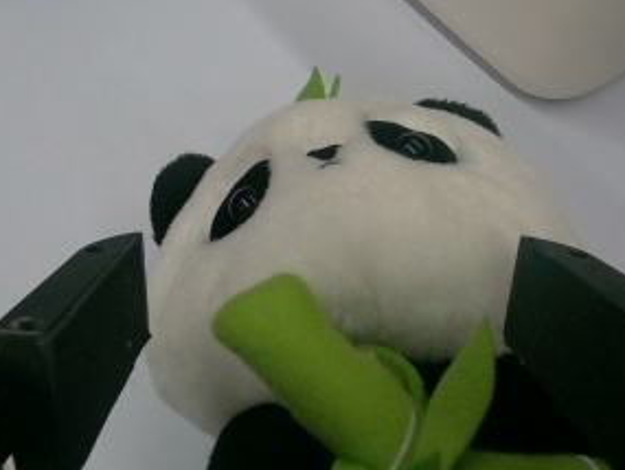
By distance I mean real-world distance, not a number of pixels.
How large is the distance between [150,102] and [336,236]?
7.49 inches

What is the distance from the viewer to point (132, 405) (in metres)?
0.195

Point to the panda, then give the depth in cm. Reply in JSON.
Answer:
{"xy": [365, 225], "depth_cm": 11.9}

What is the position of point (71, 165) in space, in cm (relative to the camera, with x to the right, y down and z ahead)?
(-12.8, -3.7, 24.2)

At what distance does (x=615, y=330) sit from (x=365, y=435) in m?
0.050

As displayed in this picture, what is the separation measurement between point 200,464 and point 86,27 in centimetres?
25.8

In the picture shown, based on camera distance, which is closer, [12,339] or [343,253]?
[12,339]

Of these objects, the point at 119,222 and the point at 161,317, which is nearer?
the point at 161,317

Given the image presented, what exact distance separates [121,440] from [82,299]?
0.146 metres

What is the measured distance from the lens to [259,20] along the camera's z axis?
291 mm

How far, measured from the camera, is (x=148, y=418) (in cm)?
19.3

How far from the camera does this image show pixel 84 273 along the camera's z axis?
0.254 feet

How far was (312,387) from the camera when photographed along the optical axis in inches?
3.84

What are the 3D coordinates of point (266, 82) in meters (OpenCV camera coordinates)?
(-0.027, -0.088, 0.271)

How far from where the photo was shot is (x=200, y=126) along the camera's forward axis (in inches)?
10.09

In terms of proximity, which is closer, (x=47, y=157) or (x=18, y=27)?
(x=47, y=157)

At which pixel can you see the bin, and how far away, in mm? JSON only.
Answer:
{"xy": [573, 16], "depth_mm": 220}

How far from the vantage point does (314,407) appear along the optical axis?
9.8 cm

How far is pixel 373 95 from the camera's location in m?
0.272
